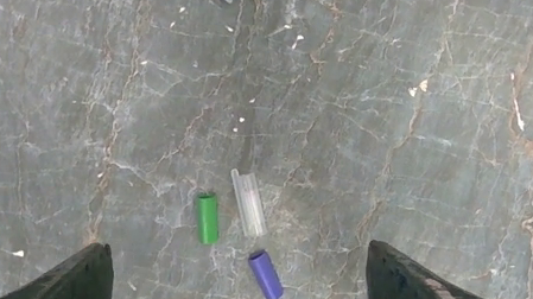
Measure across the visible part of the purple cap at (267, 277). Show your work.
Real size ≈ 3.3 cm
Opposite edges: (254, 252), (278, 298)
Apparent size = sqrt((278 - 254)^2 + (298 - 252)^2) = 52 px
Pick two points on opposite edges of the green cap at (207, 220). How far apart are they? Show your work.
Real size ≈ 3.2 cm
Opposite edges: (206, 193), (208, 243)
Apparent size = sqrt((208 - 206)^2 + (243 - 193)^2) = 50 px
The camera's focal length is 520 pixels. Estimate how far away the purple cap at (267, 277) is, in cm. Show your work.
Depth = focal length * real size / apparent size = 520 * 3.3 / 52 = 33.0 cm
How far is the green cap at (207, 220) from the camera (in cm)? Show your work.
Depth = focal length * real size / apparent size = 520 * 3.2 / 50 = 33.3 cm
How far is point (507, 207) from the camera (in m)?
0.305
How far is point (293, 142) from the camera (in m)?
0.319
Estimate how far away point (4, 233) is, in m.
0.361
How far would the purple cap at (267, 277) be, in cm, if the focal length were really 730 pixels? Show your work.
Depth = focal length * real size / apparent size = 730 * 3.3 / 52 = 46.3 cm
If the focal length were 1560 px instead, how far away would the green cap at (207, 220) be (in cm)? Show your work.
Depth = focal length * real size / apparent size = 1560 * 3.2 / 50 = 99.8 cm
